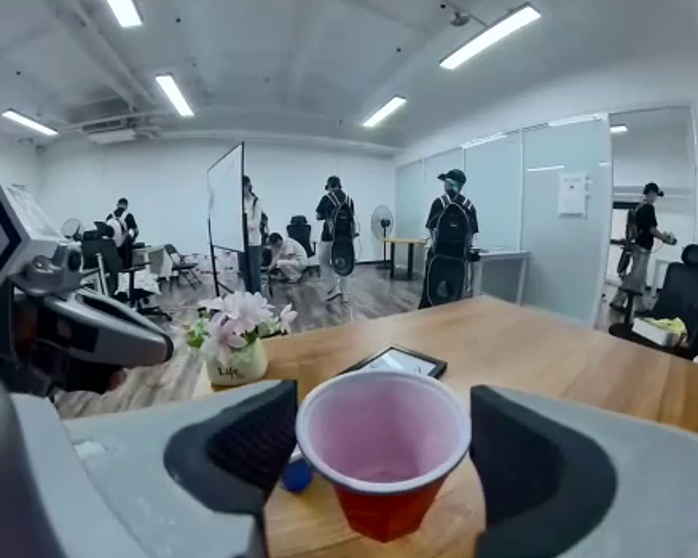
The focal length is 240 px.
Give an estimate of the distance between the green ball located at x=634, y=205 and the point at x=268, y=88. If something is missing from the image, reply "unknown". unknown
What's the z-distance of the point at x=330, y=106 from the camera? About 4.60 meters.
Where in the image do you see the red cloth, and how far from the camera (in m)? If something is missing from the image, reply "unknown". unknown
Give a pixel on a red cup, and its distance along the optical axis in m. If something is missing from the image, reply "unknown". x=381, y=437, 0.11 meters
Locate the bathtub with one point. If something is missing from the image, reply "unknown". unknown
